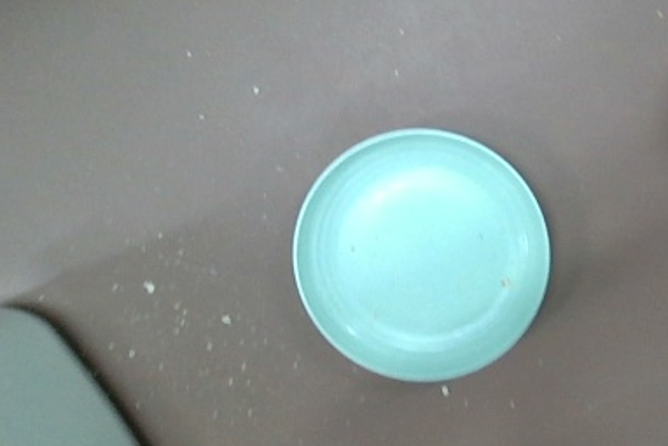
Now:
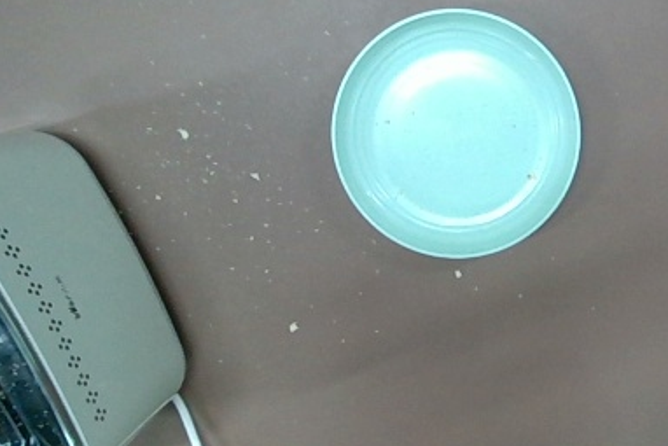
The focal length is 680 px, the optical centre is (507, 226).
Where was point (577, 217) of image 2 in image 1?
[560, 317]
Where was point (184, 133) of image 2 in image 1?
[150, 287]
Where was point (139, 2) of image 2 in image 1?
[89, 165]
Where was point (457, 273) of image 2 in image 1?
[444, 391]
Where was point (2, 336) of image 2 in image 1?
out of view
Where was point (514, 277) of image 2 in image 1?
[504, 386]
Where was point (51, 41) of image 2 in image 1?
[7, 214]
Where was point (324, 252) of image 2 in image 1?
[305, 386]
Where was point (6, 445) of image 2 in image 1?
out of view
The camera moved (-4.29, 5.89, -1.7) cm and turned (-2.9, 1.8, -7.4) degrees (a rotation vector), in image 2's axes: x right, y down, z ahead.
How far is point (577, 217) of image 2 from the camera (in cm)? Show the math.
In image 1: (560, 317)
Lens distortion: small
With the camera's turn undone = (560, 317) rotated by (2.9, -1.8, 7.4) degrees = (529, 287)
Disparity in y = 287 − 217 = 70 px
Pixels from centre = 287 − 226 = 61 px
Depth = (focal length × move down − pixels from centre × move ahead) ÷ disparity = (680 × 5.89 − 61 × (-1.7)) ÷ 70 = (4005.2 − (-103.7)) ÷ 70 = 4108.9 ÷ 70 = 58.7 cm
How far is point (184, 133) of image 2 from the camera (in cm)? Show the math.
In image 1: (150, 287)
Lens distortion: small
With the camera's turn undone = (150, 287) rotated by (2.9, -1.8, 7.4) degrees = (120, 205)
Disparity in y = 205 − 133 = 72 px
Pixels from centre = 205 − 226 = -21 px
Depth = (focal length × move down − pixels from centre × move ahead) ÷ disparity = (680 × 5.89 − (-21) × (-1.7)) ÷ 72 = (4005.2 − 35.7) ÷ 72 = 3969.5 ÷ 72 = 55.1 cm
